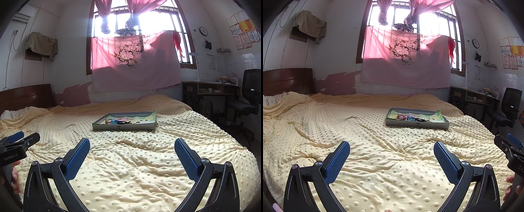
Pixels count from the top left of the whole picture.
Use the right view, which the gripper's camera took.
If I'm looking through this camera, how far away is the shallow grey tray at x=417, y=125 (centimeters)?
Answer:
About 49.2cm.
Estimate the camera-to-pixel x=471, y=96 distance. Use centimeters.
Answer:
About 108.0cm.
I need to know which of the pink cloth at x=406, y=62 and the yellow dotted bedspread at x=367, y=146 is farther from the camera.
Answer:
The pink cloth.
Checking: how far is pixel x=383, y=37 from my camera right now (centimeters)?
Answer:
About 117.9cm.
